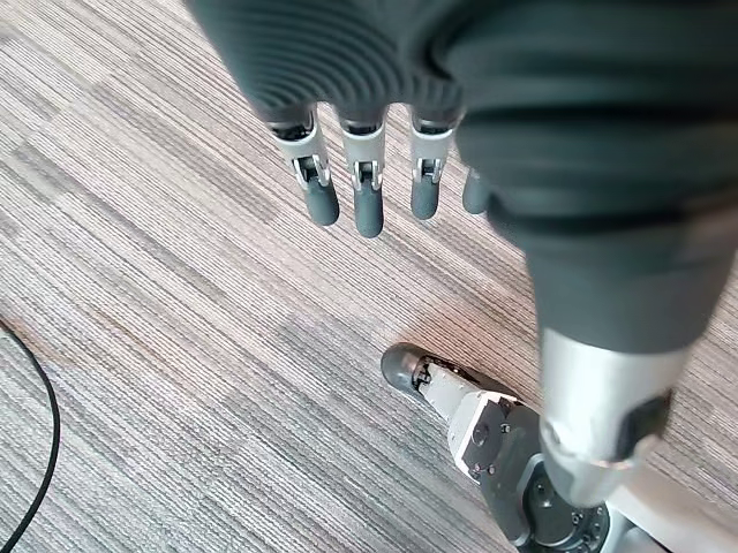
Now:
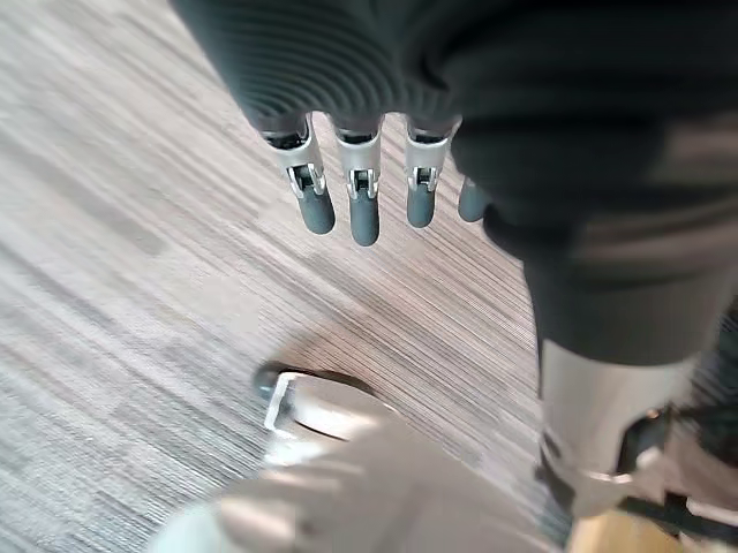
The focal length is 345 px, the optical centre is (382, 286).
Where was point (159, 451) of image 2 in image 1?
[273, 451]
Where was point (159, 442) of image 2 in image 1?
[274, 441]
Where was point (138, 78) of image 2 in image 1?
hidden
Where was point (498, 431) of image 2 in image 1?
[696, 459]
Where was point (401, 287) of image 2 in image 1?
hidden
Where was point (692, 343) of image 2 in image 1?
on the gripper
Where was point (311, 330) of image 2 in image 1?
[446, 313]
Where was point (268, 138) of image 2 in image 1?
on the gripper
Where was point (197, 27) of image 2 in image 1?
on the gripper
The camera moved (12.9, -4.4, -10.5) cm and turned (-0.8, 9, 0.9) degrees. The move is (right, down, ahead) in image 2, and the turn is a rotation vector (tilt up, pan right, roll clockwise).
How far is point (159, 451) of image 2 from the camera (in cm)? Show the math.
In image 1: (273, 451)
Lens distortion: small
Without the rotation = (273, 451) rotated by (0.8, -9, -0.9) degrees = (214, 458)
Parallax in x = 214 - 159 = 55 px
Pixels from centre = 214 - 382 = -168 px
Depth = (focal length * move right - pixels from centre * move ahead) / parallax = (345 * 12.9 - (-168) * (-10.5)) / 55 = (4450.5 - 1764) / 55 = 2686.5 / 55 = 48.8 cm
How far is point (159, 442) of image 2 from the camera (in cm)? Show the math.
In image 1: (274, 441)
Lens distortion: small
Without the rotation = (274, 441) rotated by (0.8, -9, -0.9) degrees = (214, 447)
Parallax in x = 214 - 159 = 55 px
Pixels from centre = 214 - 382 = -168 px
Depth = (focal length * move right - pixels from centre * move ahead) / parallax = (345 * 12.9 - (-168) * (-10.5)) / 55 = (4450.5 - 1764) / 55 = 2686.5 / 55 = 48.8 cm
